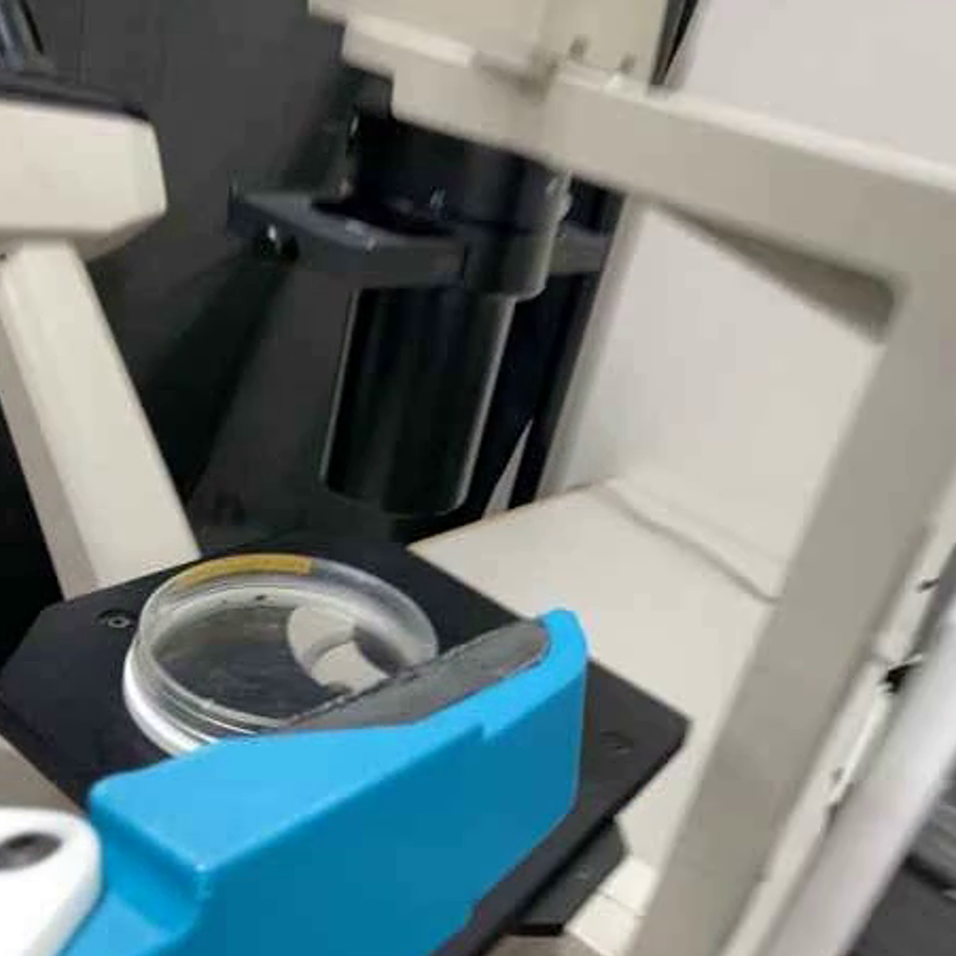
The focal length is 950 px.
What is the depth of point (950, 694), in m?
0.268
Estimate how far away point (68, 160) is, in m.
0.335
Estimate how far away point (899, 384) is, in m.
0.203
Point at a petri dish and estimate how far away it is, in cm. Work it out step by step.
Position in the image: (208, 636)
Edge pixels: (121, 682), (401, 593)
Size in pixels = √((401 - 121)² + (682 - 593)²) = 294 px
Physical size ≈ 8.9 cm
Distance = focal length × physical size / size in pixels = 950 × 8.9 / 294 = 28.8 cm
